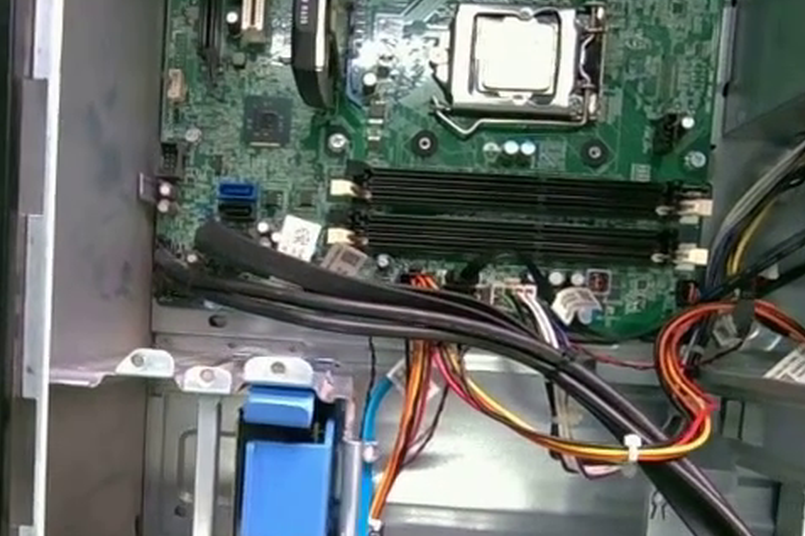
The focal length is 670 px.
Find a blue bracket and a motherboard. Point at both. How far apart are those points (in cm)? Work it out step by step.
Blue bracket: at (286, 474), depth: about 17.1 cm
Motherboard: at (486, 120), depth: about 29.7 cm
Offset in the image plane: about 16.0 cm
Depth offset = 29.7 - 17.1 = 12.6 cm
Total distance = sqrt(offset in the image plane^2 + depth offset^2) = sqrt(16.0^2 + 12.6^2) = 20.4 cm
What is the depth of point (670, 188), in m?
0.283
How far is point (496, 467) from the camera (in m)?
0.325
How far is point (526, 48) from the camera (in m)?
0.291
